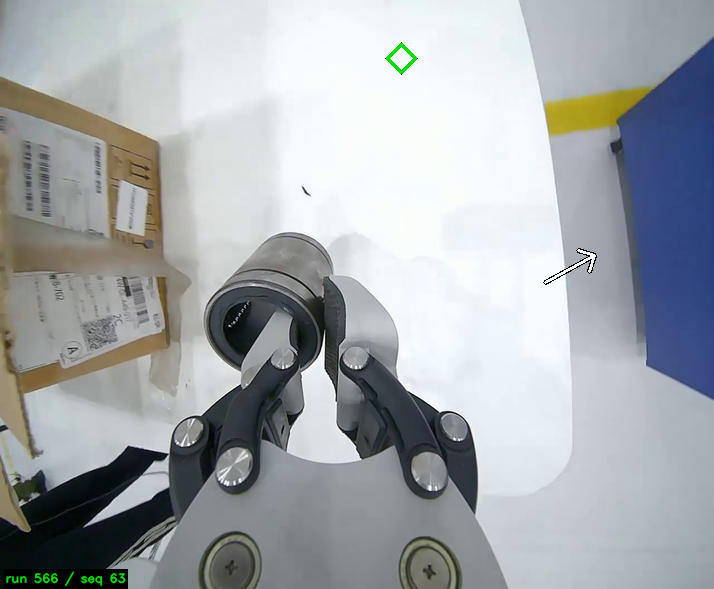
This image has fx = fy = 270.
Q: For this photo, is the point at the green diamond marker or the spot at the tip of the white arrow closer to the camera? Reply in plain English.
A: Of the point at the green diamond marker and the spot at the tip of the white arrow, the lower depth value goes to the point at the green diamond marker.
